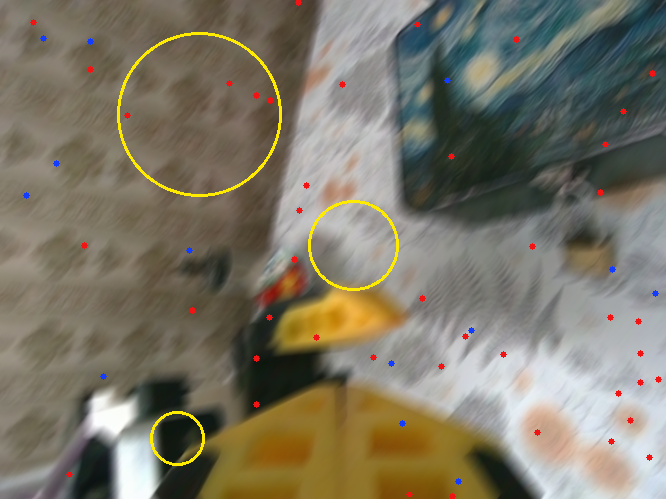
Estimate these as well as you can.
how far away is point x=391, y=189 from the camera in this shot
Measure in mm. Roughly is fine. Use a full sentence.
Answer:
The z-distance from the camera to point x=391, y=189 is 477 mm.
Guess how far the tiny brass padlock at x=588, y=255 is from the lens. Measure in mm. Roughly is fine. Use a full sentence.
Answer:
In this image, the depth of the tiny brass padlock at x=588, y=255 is roughly 281 mm.
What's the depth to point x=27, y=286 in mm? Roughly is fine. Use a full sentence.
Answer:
Measured from the camera, point x=27, y=286 is 584 mm away.
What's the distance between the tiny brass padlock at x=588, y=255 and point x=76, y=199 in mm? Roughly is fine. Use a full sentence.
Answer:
The tiny brass padlock at x=588, y=255 and point x=76, y=199 sit about 651 mm from each other.
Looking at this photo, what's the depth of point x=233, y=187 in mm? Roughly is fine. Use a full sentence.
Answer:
The camera sees point x=233, y=187 at a depth of 732 mm.
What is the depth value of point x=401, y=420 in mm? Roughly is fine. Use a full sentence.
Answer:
The range from the camera to point x=401, y=420 is 72 mm.
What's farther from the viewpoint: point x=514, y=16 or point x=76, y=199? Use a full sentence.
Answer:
Given point x=514, y=16 and point x=76, y=199, the farther one from the lens is point x=76, y=199.
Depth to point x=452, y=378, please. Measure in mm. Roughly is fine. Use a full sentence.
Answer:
The z-distance from the camera to point x=452, y=378 is 378 mm.
